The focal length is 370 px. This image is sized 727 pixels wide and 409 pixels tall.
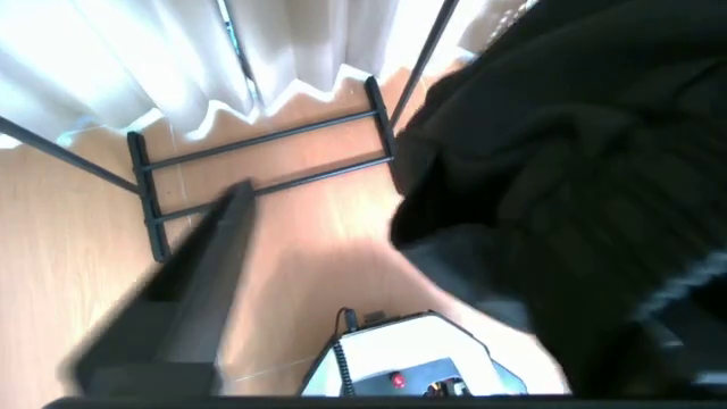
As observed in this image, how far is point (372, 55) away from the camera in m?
1.126

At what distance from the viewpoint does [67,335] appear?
3.362 ft

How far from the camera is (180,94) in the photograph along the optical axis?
1003mm

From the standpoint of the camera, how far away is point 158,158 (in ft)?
3.777

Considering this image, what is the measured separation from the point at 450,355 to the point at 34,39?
3.589 feet

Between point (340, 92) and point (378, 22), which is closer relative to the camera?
point (378, 22)

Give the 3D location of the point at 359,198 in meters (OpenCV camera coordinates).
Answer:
(-0.003, -0.020, 1.197)

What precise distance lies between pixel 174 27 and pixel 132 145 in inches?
18.26

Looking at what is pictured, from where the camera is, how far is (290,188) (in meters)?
1.175

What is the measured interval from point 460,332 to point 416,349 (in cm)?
11.4

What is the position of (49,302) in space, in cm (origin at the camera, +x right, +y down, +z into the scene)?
(-87.5, 27.7, 103.6)

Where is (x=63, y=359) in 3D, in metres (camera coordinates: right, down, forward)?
(-0.815, 0.426, 1.009)

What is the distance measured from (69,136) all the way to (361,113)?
2.974 ft

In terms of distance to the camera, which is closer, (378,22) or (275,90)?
(378,22)

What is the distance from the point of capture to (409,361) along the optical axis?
0.865 m

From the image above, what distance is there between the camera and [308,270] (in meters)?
1.132

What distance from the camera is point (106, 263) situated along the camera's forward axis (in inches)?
42.24

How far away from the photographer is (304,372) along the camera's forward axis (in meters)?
1.074

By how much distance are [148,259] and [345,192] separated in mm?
619

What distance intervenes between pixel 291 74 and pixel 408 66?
432 mm

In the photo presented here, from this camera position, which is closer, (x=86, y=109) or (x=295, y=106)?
(x=86, y=109)
